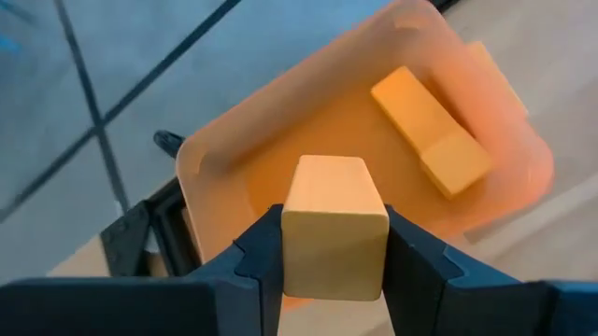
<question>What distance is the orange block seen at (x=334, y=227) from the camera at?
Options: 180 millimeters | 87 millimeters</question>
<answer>87 millimeters</answer>
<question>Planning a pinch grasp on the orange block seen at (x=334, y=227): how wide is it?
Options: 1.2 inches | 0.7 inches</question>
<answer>1.2 inches</answer>
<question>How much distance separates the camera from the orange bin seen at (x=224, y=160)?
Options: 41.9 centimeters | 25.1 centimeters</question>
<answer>25.1 centimeters</answer>
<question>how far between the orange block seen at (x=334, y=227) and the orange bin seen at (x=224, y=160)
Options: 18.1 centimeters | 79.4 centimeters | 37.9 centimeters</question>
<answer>18.1 centimeters</answer>
